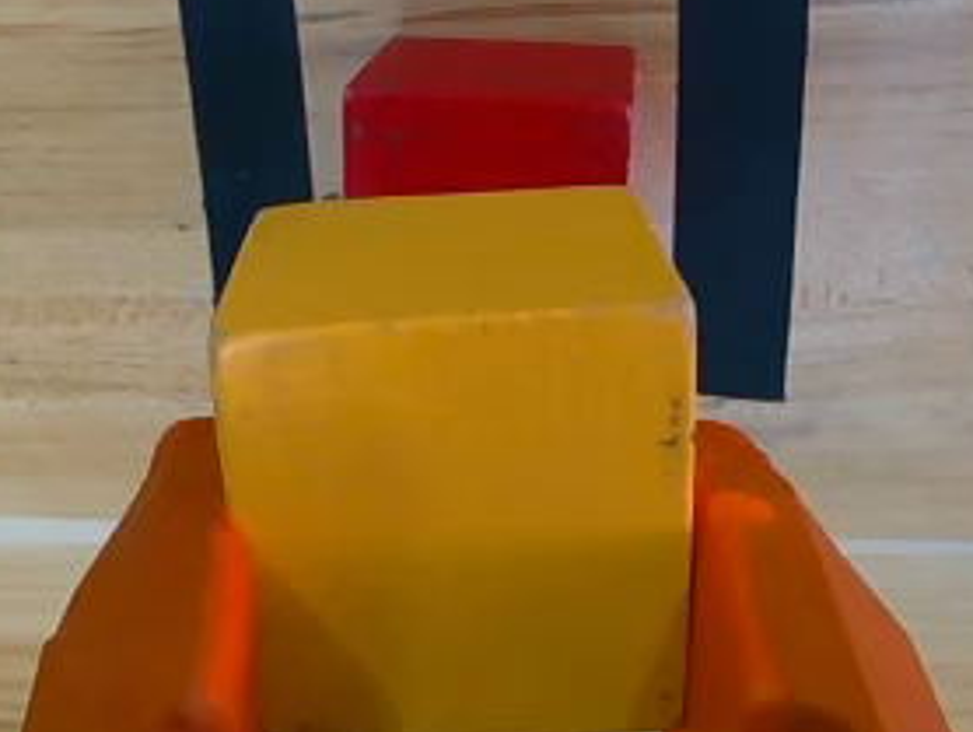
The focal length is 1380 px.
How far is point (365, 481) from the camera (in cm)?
11.8
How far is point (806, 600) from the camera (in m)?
0.11
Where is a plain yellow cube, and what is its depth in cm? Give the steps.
Location: (453, 373)
Edges: (226, 480), (691, 455)
Apparent span = √((691 - 226)² + (480 - 455)²) = 466 px
True span ≈ 4.0 cm
Depth = focal length × true span / apparent span = 1380 × 4.0 / 466 = 11.8 cm
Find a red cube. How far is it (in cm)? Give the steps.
Location: (446, 117)
Edges: (344, 119), (628, 119)
Apparent span = 628 - 344 = 284 px
True span ≈ 3.9 cm
Depth = focal length × true span / apparent span = 1380 × 3.9 / 284 = 19.0 cm
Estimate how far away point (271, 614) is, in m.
0.12
